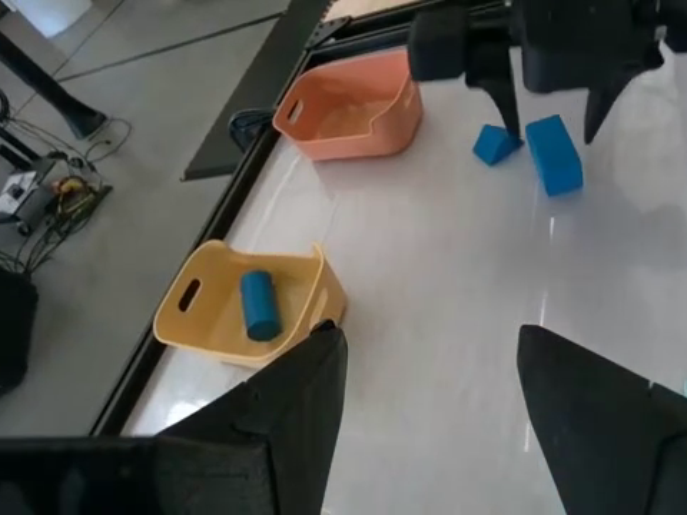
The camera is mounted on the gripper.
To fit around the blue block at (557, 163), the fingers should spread 3.1 cm.
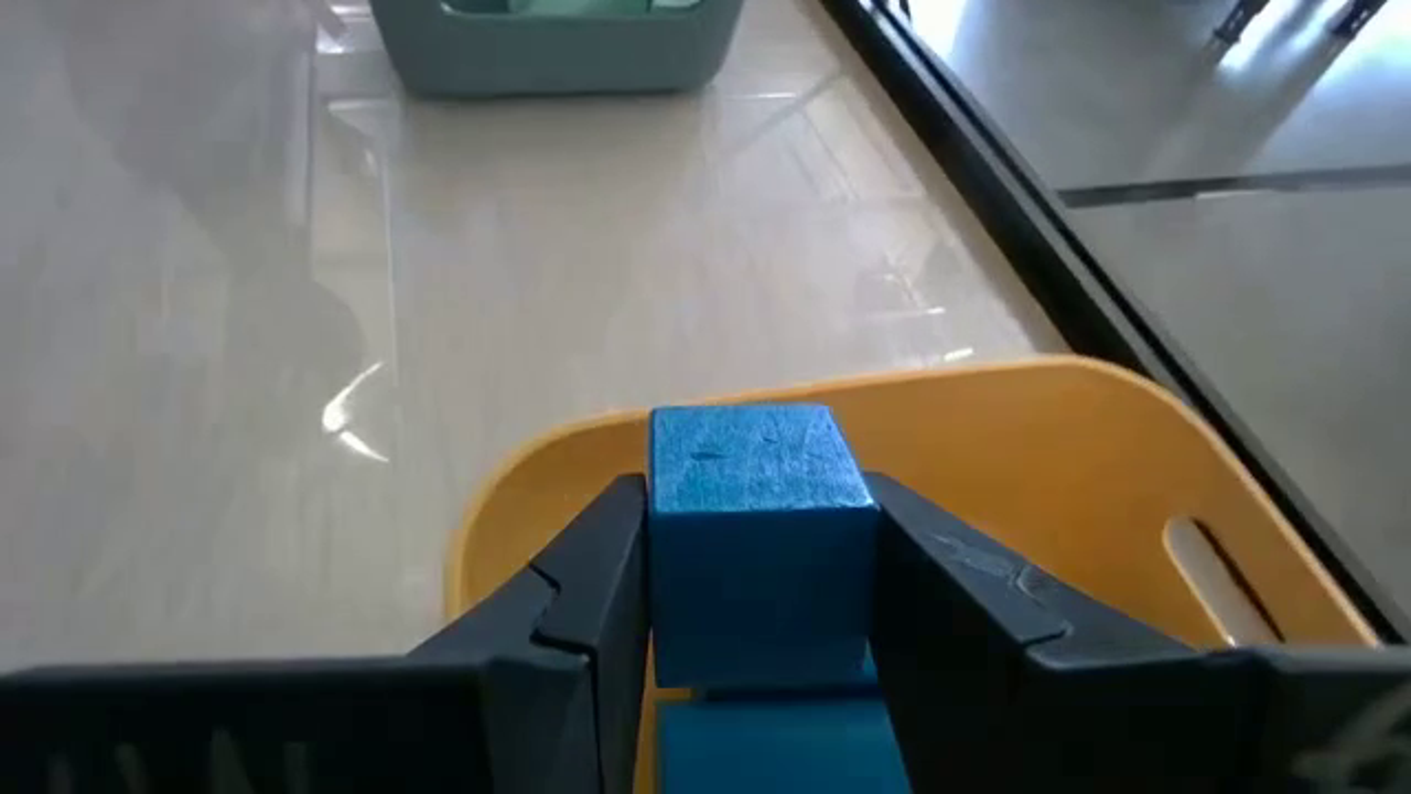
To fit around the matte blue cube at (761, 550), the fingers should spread 2.9 cm.
